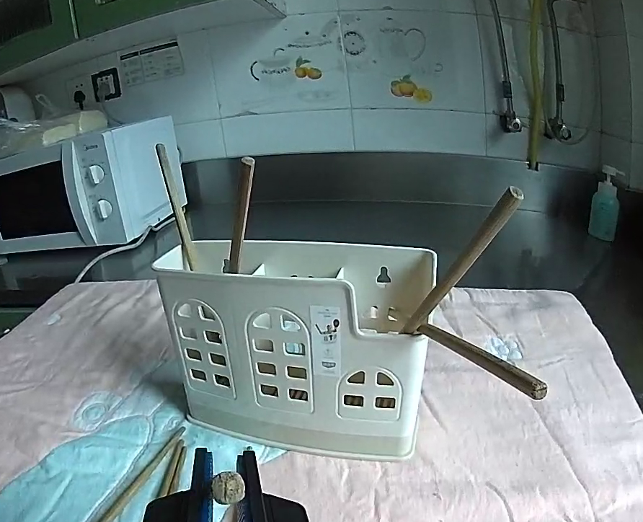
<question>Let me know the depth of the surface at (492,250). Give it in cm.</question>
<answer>75.9 centimeters</answer>
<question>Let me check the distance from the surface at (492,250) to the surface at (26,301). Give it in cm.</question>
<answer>87.8 centimeters</answer>
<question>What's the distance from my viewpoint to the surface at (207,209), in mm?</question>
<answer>1102 millimeters</answer>
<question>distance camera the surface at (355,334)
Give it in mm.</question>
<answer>273 millimeters</answer>
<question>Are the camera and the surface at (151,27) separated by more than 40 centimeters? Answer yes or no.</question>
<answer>Yes</answer>
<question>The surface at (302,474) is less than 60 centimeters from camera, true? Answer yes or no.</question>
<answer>Yes</answer>
